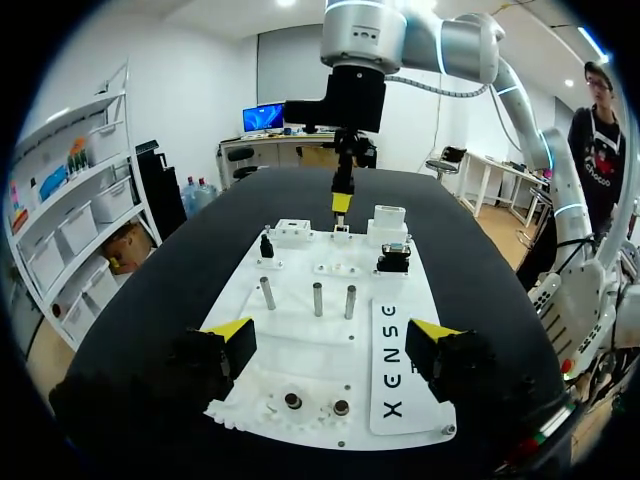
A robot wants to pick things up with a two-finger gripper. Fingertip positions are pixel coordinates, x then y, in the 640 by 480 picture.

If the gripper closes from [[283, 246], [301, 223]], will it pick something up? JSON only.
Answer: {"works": true}

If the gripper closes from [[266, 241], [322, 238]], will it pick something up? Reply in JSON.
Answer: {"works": false, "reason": "slips"}

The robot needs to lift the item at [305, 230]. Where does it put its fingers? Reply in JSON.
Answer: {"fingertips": [[267, 232], [320, 231]]}

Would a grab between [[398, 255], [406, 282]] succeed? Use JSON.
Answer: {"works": true}

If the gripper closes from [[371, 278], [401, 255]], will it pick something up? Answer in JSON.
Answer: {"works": true}

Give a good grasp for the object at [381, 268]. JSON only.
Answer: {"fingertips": [[364, 276], [414, 259]]}

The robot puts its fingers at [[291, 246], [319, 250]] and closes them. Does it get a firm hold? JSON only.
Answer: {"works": false, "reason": "misses"}

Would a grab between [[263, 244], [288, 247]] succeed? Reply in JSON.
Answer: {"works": false, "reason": "misses"}

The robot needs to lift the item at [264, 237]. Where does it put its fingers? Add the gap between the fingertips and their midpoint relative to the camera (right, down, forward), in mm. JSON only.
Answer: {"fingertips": [[254, 259], [281, 253]], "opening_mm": 37, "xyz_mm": [-82, 17, 271]}

